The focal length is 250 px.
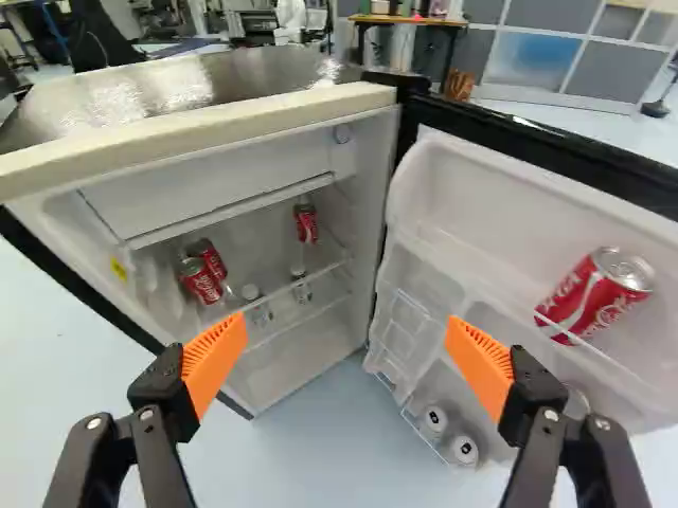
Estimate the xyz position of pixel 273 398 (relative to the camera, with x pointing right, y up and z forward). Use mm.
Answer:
(-233, -413, 780)

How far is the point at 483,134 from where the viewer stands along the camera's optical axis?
11.23 inches

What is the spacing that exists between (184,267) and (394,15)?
3.125 m

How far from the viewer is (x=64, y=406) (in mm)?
753

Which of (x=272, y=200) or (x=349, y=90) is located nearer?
(x=349, y=90)

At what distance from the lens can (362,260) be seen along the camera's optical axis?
0.640 metres

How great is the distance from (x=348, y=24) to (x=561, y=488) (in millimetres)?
3715

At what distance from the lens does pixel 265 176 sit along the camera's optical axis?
15.44 inches

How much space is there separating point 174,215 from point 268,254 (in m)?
0.486

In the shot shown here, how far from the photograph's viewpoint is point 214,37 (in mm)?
5148

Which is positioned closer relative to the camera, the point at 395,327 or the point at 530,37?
the point at 395,327

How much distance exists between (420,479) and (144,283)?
2.622ft

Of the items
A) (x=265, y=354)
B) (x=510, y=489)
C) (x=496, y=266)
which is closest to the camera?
(x=510, y=489)

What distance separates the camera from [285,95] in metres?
0.302

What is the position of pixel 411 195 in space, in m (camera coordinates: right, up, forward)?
(0.088, 0.099, 0.357)

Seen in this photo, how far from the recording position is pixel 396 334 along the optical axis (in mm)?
554

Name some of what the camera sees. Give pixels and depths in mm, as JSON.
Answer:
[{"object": "red bottle", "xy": [305, 222], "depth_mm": 650}, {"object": "red can", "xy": [595, 296], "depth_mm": 228}]

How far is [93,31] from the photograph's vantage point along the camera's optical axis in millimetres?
3355
